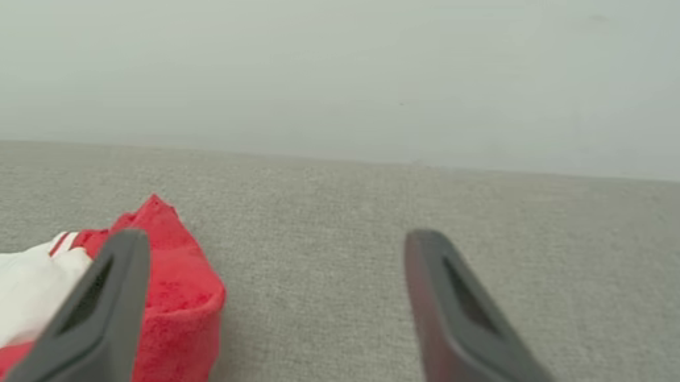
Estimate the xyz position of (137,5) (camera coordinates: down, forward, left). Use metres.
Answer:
(-0.183, 0.620, 0.200)

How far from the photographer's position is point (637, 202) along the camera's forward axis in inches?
18.06

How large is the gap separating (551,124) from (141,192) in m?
0.407

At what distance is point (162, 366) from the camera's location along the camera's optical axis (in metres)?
0.235

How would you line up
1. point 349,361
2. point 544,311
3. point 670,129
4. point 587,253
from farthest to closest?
point 670,129
point 587,253
point 544,311
point 349,361

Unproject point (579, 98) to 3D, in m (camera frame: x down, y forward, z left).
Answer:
(-0.088, 0.634, -0.223)

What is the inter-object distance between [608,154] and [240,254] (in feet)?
1.427

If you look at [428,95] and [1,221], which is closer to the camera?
[1,221]

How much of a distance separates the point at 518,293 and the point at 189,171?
0.248 meters

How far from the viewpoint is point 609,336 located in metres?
0.334

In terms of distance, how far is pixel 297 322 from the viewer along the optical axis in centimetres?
32.7

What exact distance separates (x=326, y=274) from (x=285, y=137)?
33.6 cm

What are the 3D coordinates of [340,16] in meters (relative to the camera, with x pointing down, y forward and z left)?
(-0.164, 0.612, 0.001)

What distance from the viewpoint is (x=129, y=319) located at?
0.090 m

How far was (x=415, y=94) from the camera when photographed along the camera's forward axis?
64.4 cm

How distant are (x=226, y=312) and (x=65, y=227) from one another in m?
0.135

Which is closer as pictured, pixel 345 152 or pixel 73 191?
pixel 73 191

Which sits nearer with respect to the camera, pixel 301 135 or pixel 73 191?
pixel 73 191

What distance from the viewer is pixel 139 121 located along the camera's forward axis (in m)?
0.681

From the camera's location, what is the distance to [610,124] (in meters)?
0.645

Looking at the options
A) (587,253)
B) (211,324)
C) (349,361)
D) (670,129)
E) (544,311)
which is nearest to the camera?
(211,324)

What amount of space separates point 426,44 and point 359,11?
7.0cm

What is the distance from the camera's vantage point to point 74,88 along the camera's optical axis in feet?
2.192
